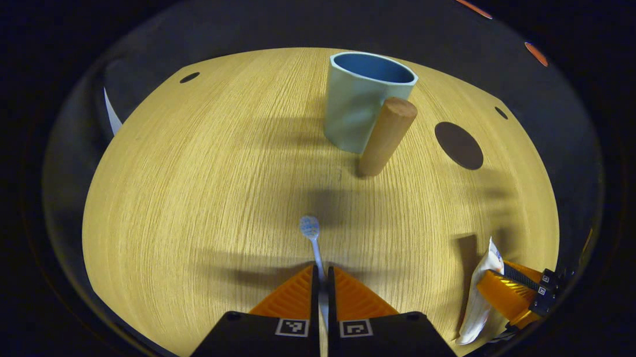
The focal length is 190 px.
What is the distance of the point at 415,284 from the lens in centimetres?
13.5

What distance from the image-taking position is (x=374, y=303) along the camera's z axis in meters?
0.075

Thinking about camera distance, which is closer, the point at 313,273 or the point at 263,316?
the point at 263,316

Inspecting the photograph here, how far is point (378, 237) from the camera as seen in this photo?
0.164 metres

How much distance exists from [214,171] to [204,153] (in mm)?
42

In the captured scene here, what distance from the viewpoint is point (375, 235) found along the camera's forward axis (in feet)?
0.541

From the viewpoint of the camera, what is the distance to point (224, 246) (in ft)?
0.519

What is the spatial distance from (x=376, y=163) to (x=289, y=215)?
0.337ft

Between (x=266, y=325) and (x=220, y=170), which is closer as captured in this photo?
(x=266, y=325)

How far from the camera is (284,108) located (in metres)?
0.250

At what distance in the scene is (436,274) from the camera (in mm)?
142

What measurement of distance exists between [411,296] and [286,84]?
38.2 cm

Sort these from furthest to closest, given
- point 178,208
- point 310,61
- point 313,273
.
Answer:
point 310,61 > point 178,208 > point 313,273

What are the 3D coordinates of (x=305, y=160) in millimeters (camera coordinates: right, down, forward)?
(-14, -23, 207)

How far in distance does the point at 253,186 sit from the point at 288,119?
0.116 metres

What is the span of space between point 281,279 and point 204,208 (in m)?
0.119

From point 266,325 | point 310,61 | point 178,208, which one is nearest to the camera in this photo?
point 266,325

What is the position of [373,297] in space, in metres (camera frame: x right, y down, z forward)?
(0.032, 0.078, 0.083)

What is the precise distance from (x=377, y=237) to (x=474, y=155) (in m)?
0.241

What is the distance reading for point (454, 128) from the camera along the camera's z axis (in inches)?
9.89

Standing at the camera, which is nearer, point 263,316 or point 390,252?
point 263,316

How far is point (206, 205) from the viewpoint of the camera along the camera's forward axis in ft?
0.587

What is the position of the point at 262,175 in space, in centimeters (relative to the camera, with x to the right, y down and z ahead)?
(-6.2, -0.5, 19.8)
